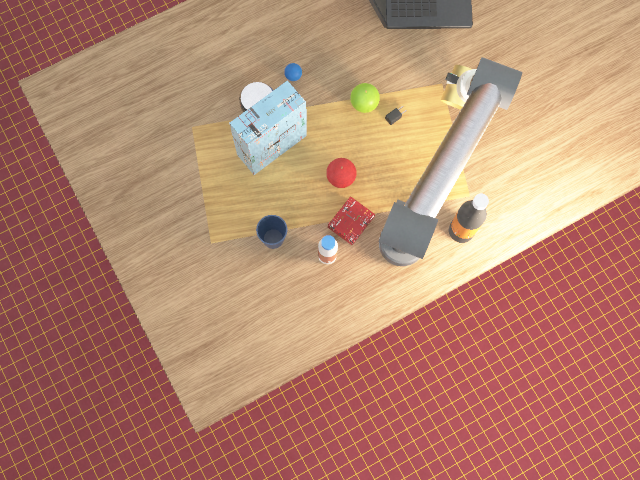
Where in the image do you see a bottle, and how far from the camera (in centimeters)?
(469, 219), 176.6 centimeters

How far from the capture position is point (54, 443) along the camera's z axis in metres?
2.48

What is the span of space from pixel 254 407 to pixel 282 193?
0.84 m

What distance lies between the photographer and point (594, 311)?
2.60 meters

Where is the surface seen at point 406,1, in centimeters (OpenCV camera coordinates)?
(21.3, -58.6, 205.8)

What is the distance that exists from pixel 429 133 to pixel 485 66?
13.77 inches

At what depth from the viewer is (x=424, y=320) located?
2.59 meters

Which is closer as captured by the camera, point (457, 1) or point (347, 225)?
point (347, 225)

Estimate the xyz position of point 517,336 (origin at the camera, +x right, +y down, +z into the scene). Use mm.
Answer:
(608, 297, 2576)

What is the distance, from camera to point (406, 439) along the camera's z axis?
249.5cm

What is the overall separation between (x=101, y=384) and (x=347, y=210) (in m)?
1.08

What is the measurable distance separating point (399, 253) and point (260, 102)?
0.45 metres

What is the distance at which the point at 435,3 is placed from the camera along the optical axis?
81.00 inches

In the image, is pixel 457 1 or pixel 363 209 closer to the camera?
pixel 363 209

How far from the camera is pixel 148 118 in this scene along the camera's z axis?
6.516ft

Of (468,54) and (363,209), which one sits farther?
(468,54)

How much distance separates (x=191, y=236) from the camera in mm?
1914

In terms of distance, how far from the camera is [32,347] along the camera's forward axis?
255.2cm
